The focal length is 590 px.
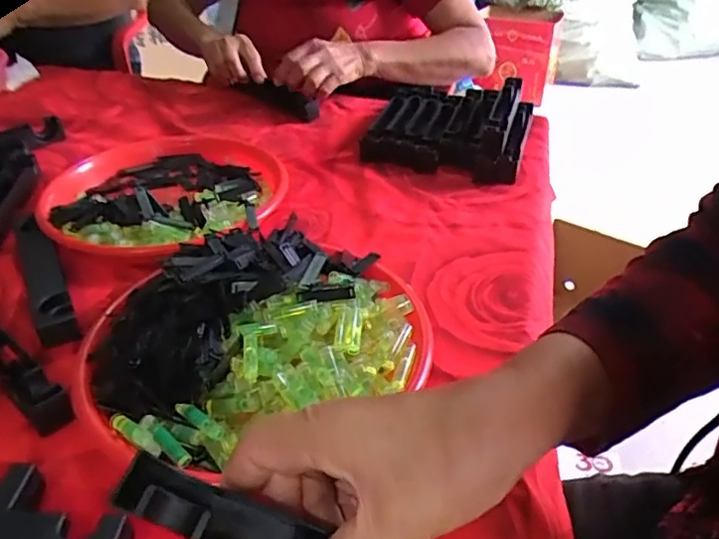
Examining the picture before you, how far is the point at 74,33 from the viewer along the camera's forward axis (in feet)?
3.450

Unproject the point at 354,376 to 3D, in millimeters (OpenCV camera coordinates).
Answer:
(-3, 74, 408)

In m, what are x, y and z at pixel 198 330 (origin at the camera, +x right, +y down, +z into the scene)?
(-0.114, 0.043, 0.416)

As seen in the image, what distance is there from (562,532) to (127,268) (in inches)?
16.44

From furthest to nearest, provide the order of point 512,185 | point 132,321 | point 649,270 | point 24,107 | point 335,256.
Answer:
point 24,107 > point 512,185 > point 335,256 > point 132,321 > point 649,270

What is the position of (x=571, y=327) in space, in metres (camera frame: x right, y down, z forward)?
(0.106, 0.029, 0.292)

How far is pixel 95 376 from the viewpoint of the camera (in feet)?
1.363

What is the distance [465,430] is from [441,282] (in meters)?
0.314

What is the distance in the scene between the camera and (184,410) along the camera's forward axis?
1.270ft

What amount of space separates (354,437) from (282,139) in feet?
1.982

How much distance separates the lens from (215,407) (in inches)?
15.59

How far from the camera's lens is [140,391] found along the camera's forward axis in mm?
385

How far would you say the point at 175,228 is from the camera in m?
0.550

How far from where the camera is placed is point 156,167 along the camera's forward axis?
697 millimetres

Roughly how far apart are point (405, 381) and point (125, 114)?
0.622m

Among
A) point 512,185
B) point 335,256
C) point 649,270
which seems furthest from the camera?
point 512,185

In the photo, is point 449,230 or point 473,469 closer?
point 473,469

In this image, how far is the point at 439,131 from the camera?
31.66 inches

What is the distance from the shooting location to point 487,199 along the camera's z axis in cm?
67.2

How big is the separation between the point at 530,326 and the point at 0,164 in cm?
62.0

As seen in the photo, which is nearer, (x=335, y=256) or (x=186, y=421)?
(x=186, y=421)

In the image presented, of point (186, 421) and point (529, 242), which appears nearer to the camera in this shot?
point (186, 421)

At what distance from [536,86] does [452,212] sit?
7.741 feet
